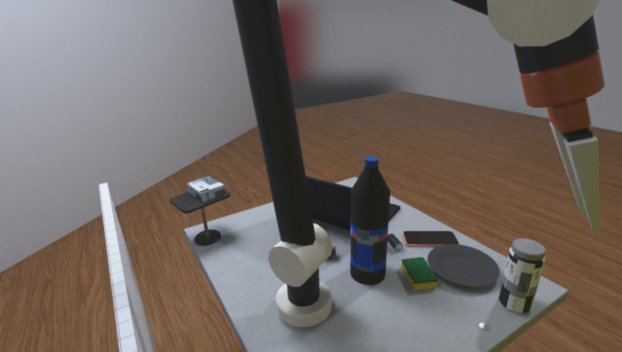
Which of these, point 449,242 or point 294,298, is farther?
point 449,242

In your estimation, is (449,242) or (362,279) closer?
(362,279)

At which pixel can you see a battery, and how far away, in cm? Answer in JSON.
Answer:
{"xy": [394, 242], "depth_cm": 96.6}

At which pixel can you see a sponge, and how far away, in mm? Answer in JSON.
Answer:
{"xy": [419, 273], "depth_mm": 841}

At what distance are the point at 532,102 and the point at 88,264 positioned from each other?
2.435 m

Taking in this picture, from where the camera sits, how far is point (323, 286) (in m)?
0.801

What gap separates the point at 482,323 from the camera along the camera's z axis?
2.388 ft

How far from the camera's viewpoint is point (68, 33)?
91.06 inches

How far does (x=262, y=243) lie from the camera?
1025 mm

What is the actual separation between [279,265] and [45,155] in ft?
7.475

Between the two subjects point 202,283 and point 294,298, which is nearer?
point 294,298

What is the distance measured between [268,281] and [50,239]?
2.200 metres

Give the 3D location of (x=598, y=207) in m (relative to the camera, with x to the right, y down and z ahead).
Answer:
(0.315, 0.035, 0.385)

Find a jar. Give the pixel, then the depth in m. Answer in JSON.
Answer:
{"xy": [521, 275], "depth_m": 0.712}

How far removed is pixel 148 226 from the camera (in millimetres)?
2496

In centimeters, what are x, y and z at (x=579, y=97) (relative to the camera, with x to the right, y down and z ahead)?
(27.4, -8.0, 35.9)

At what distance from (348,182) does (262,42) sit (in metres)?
0.885

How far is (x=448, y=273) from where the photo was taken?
34.31 inches

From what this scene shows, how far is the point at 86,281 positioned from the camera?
6.507 feet

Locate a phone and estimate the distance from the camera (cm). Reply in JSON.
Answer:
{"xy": [429, 238], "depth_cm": 100.2}

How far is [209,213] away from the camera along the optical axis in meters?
2.647
